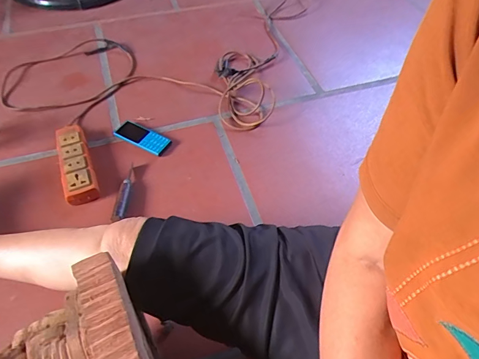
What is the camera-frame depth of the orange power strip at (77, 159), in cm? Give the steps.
Edges: (65, 126), (84, 203)
Actual size parallel to the image plane: about 16.5 cm
Size in the image = sqrt((84 - 65)^2 + (203 - 126)^2) = 79 px
Focal length: about 370 px
Depth = focal length * actual size / size in the image = 370 * 16.5 / 79 = 77.3 cm
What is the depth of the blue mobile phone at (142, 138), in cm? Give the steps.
Edges: (119, 126), (166, 149)
Actual size parallel to the image plane: about 11.8 cm
Size in the image = sqrt((166 - 119)^2 + (149 - 126)^2) = 52 px
Depth = focal length * actual size / size in the image = 370 * 11.8 / 52 = 84.0 cm
